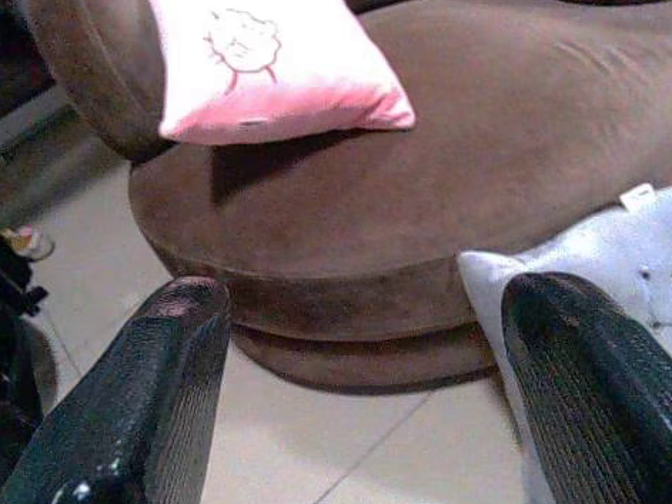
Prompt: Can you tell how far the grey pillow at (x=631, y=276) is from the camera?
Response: The range from the camera to the grey pillow at (x=631, y=276) is 56.6 cm.

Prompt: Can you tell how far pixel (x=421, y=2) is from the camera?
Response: The range from the camera to pixel (x=421, y=2) is 93.0 cm.

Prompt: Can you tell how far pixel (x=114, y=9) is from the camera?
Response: The range from the camera to pixel (x=114, y=9) is 73.2 cm.

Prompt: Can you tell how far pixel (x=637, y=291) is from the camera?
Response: The range from the camera to pixel (x=637, y=291) is 56.7 cm.

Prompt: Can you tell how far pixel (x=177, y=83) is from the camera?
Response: The range from the camera to pixel (x=177, y=83) is 59.2 cm.

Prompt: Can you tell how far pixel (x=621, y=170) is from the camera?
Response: The range from the camera to pixel (x=621, y=170) is 62.7 cm.

